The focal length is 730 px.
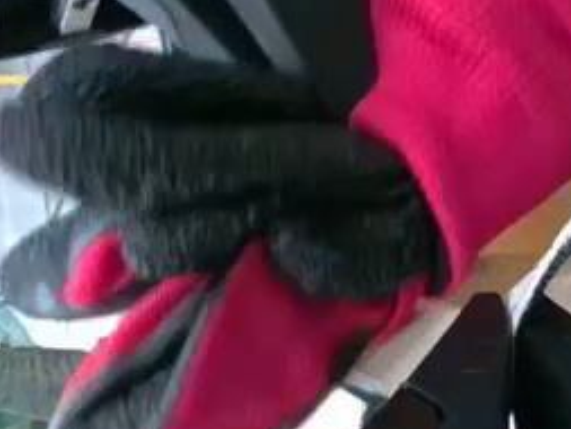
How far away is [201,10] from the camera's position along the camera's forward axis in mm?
130

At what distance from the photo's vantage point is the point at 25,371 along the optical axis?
1.098 ft

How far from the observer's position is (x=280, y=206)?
4.70 inches

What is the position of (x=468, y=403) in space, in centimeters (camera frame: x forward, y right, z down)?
(6.9, 1.8, 1.8)

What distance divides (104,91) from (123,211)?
0.018 metres

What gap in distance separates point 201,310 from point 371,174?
3.4cm

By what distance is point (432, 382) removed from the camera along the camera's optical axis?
0.074m

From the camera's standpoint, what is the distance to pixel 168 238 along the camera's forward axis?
119mm

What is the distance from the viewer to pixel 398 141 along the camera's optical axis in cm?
12.1

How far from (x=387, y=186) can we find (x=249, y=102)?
2.6 cm

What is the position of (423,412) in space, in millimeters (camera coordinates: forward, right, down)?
(68, 13, 19)

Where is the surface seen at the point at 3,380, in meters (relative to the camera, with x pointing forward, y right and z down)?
(0.327, -0.112, 0.067)

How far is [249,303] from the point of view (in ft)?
0.396

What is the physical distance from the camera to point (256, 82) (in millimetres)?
120

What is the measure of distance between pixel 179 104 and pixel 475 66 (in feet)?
0.160

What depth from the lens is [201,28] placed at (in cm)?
13.0

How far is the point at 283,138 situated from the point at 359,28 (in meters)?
0.023
